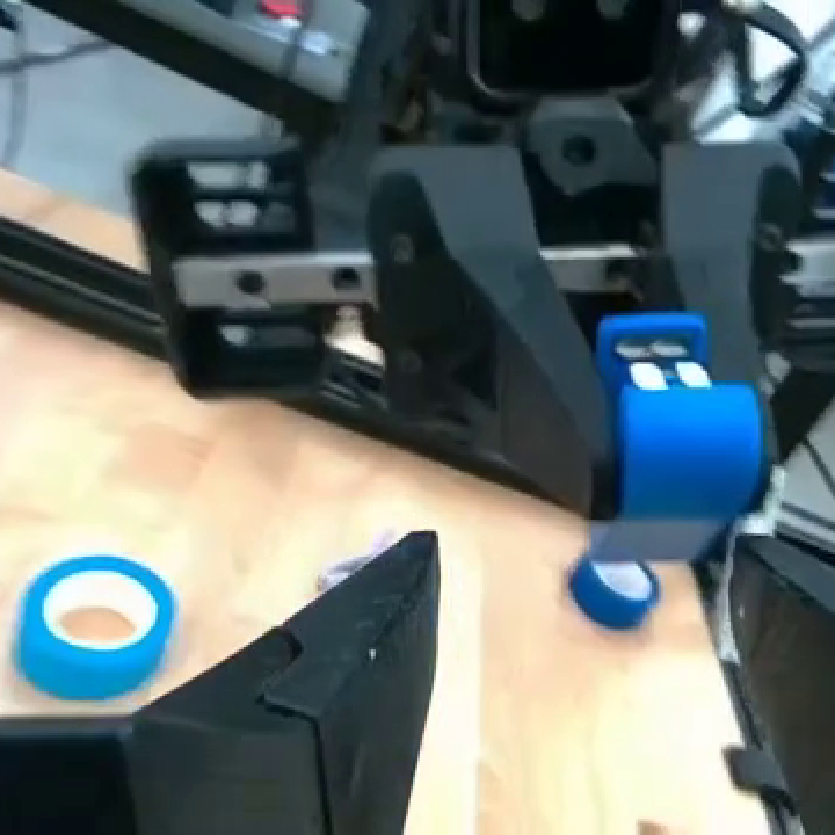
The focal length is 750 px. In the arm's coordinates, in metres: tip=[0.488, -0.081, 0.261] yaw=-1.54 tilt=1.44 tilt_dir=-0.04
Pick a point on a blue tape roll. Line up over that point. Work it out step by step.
Blue tape roll: at (82, 671)
Where the gripper would land: (578, 557)
Error right in the image ≈ -0.100 m
Error up in the image ≈ 0.138 m (as if seen from straight overhead; perspective puts the point's pixel below the landing spot)
Image right, in the arm's axes = (cos(yaw), sin(yaw)) = (cos(-1.54), sin(-1.54)) = (0.031, -1.000)
Image up, in the arm's axes = (-sin(yaw), cos(yaw)) = (1.000, 0.031)
Move = error right × image right + error up × image up = -0.100 × (0.031, -1.000) + 0.138 × (1.000, 0.031) = (0.135, 0.104) m
Target = tip + move = (0.488, -0.081) + (0.135, 0.104) = (0.623, 0.023) m
Length of the move = √(0.135² + 0.104²) = 0.170 m
Lined up already (within 0.02 m)? 0.170 ≥ 0.02, so no
